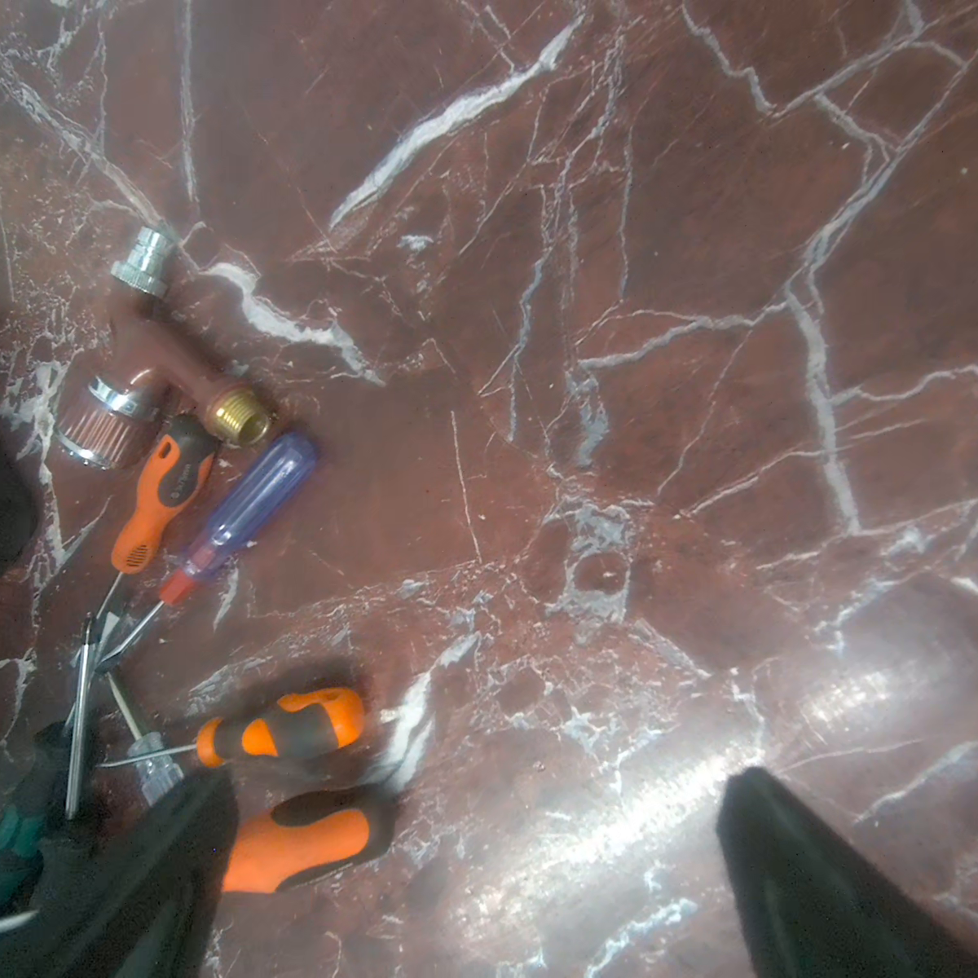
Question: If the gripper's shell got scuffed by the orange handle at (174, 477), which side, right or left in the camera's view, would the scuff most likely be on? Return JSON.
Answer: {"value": "left"}

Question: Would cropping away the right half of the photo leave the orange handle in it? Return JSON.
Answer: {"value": "yes"}

